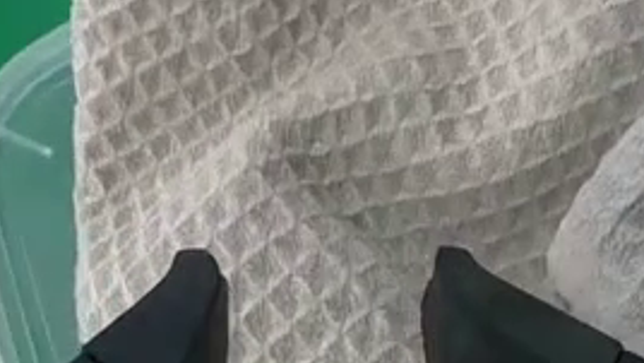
[request] Camera-to-grey waffle towel seen at 438,78 range?
[reply] 0.163 metres
[request] camera to pixel 186,106 distance pls
[reply] 0.173 metres
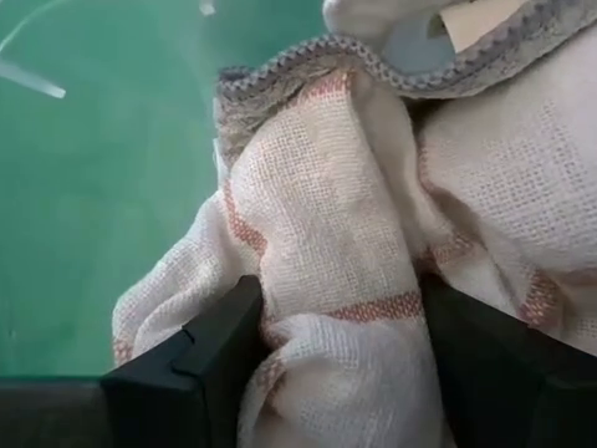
[request] Camera-to-cream towel seen at 498,187 range?
[reply] 0.086 metres
[request] camera to pixel 337,412 distance pls
[reply] 0.073 metres
